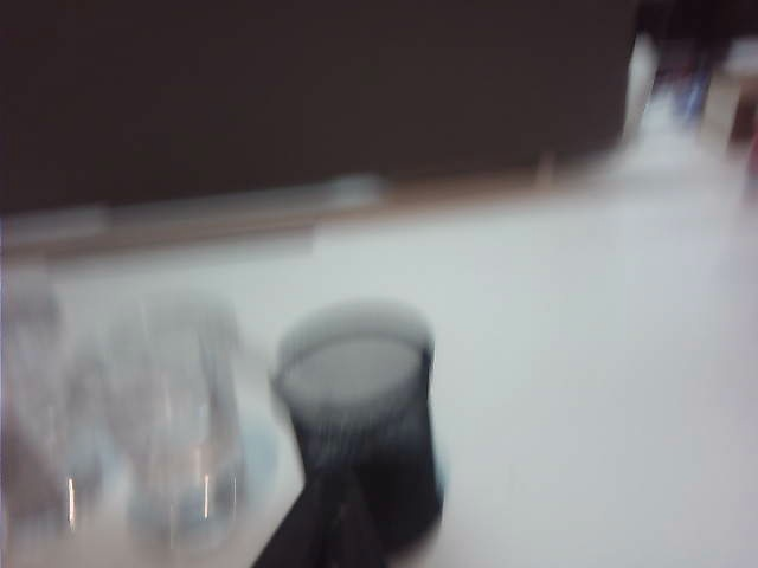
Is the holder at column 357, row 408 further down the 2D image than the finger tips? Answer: no
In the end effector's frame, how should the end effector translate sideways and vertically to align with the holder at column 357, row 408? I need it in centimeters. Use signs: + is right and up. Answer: -0.8, -11.5
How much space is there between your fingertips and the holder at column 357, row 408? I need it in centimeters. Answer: 17.9
